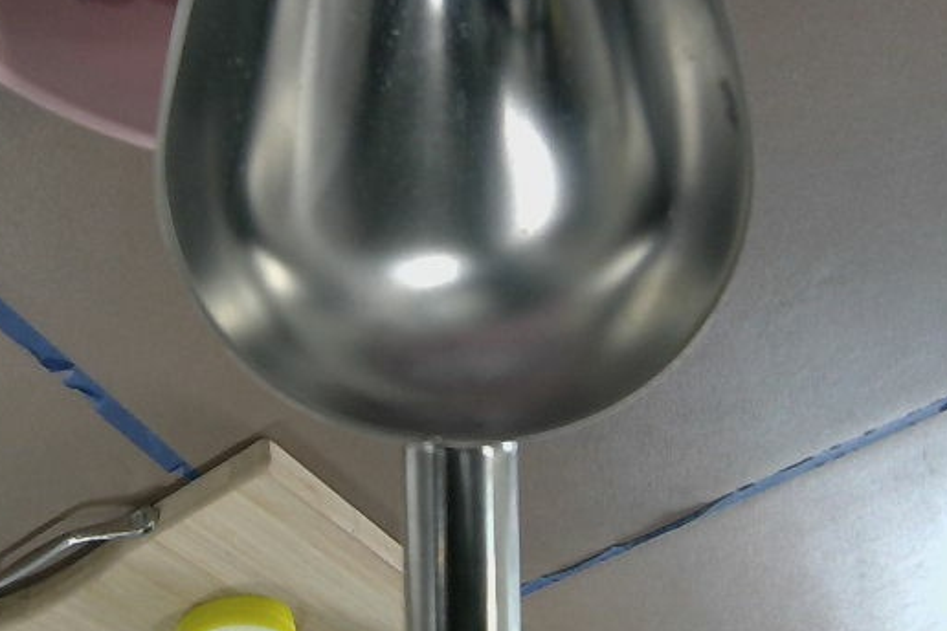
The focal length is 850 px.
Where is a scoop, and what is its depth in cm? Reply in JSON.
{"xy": [454, 143], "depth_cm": 9.4}
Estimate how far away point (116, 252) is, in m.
0.304
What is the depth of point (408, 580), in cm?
11.6
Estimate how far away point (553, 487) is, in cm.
42.1
